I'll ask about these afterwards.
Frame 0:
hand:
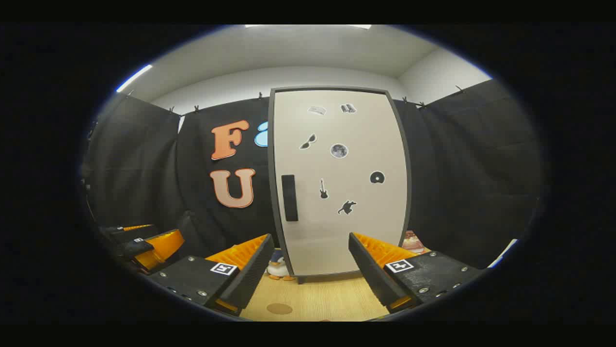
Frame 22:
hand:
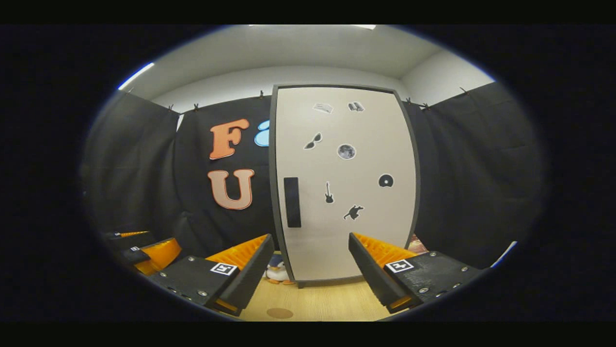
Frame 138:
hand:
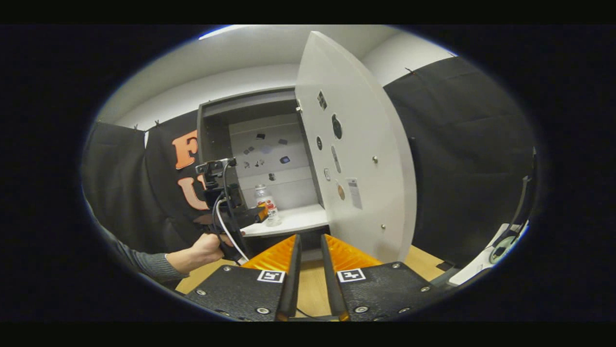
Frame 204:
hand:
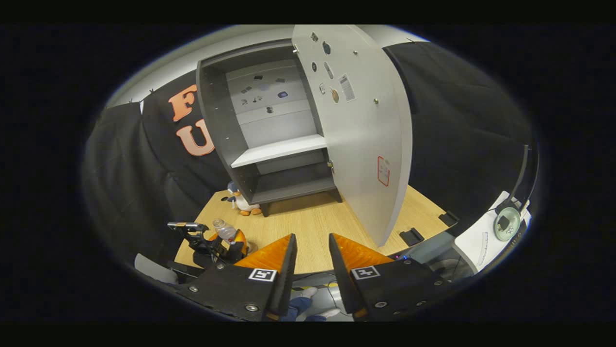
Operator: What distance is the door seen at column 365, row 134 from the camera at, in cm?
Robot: 24.6
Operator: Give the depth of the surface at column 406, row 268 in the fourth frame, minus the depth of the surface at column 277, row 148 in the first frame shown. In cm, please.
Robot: -32.9
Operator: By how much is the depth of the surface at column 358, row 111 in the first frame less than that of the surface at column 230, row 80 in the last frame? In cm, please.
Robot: 26.5
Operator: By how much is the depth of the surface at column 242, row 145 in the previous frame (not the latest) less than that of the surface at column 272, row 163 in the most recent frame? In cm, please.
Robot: 17.6
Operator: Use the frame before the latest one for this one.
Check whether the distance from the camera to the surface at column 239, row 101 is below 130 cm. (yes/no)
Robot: yes
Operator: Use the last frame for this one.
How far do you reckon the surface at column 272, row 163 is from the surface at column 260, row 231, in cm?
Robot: 53.6
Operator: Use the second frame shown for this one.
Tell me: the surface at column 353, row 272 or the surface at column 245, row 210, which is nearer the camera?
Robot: surface at column 353, row 272
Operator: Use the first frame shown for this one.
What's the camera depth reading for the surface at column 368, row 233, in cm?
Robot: 39.3
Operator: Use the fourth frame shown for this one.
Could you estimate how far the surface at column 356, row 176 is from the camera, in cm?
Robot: 37.1
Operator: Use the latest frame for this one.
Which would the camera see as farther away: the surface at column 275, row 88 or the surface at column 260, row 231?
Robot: surface at column 275, row 88
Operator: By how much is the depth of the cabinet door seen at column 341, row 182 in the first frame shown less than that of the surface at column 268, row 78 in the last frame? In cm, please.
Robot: 34.5
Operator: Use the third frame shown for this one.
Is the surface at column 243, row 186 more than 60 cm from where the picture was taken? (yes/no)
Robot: yes
